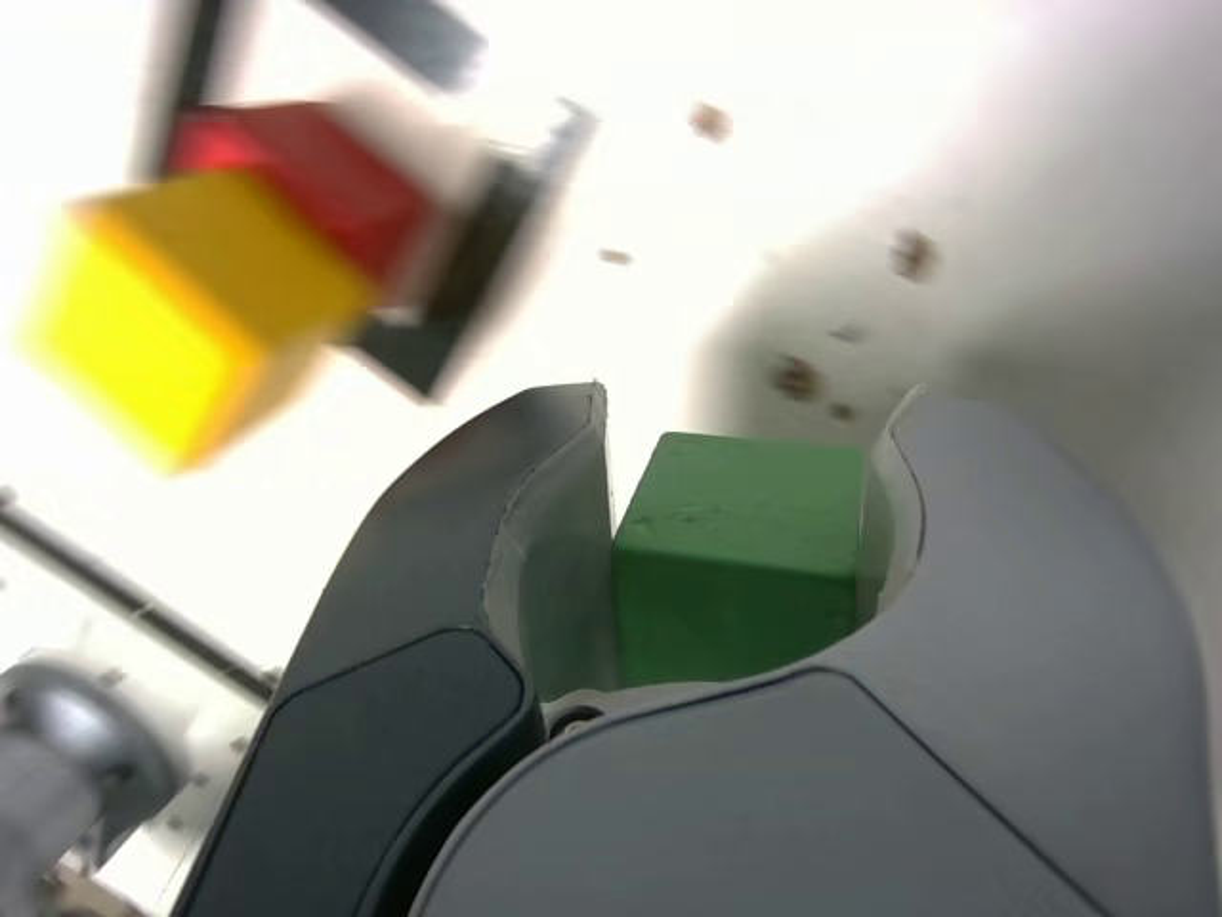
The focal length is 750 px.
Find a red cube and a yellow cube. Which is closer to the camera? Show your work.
Red cube: at (337, 182), depth: about 17.0 cm
Yellow cube: at (197, 297), depth: about 13.3 cm
Compare the depths: 13.3 < 17.0
Closer to the camera: yellow cube
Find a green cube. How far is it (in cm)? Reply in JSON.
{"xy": [745, 619], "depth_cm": 11.8}
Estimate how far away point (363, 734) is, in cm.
6.6
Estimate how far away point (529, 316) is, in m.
0.203
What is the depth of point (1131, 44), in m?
0.141
